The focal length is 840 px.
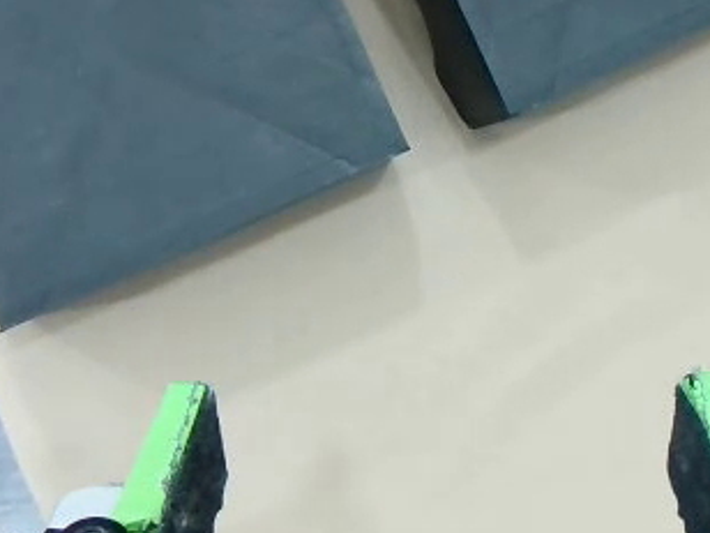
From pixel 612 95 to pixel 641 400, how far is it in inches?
6.87

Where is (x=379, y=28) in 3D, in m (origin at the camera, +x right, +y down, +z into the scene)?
(0.013, -0.135, 0.461)

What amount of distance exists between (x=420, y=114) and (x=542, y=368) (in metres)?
0.154

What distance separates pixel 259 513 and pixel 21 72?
0.813 ft

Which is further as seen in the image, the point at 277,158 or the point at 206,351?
the point at 206,351

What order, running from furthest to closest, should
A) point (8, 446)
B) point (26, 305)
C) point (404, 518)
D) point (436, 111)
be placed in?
point (8, 446) > point (436, 111) > point (404, 518) > point (26, 305)

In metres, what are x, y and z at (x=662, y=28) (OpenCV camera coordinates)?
(0.160, -0.122, 0.401)

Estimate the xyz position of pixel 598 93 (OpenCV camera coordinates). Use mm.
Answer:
(140, -98, 458)

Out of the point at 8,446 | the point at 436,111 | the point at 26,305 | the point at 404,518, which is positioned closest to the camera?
the point at 26,305

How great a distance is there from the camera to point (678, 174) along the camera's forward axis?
1.481ft

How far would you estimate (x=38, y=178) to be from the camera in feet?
1.210

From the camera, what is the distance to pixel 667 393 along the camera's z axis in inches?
17.01

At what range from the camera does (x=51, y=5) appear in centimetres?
36.2

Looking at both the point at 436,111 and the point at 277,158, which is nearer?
the point at 277,158

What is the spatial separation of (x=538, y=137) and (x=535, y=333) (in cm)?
10.9

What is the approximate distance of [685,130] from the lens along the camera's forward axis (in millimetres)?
456

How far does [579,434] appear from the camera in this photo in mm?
429

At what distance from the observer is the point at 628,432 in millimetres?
429

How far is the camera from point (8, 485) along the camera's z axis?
125.0 centimetres

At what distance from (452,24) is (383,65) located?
6.3 centimetres

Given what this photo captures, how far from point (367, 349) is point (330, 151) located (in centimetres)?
11.0

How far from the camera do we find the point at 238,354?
0.433 meters

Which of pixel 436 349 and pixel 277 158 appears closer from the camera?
pixel 277 158
